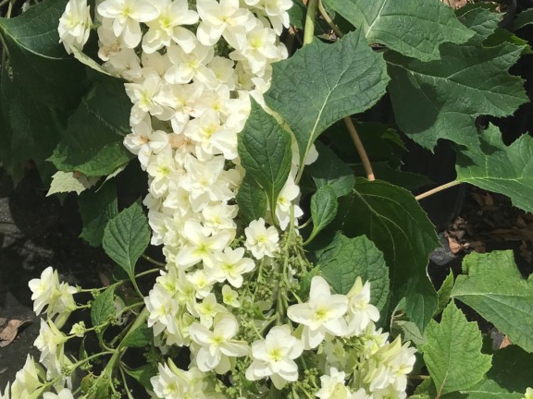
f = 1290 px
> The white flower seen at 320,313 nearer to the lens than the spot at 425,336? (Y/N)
Y.
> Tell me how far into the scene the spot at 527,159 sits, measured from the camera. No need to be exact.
Approximately 0.98 m.
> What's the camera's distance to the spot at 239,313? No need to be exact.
Approximately 0.78 m.
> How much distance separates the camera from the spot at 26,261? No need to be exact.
Approximately 1.16 m.
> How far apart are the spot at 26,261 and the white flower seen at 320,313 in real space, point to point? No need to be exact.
Approximately 0.46 m.
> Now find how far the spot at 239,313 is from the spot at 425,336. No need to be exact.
Approximately 0.18 m.
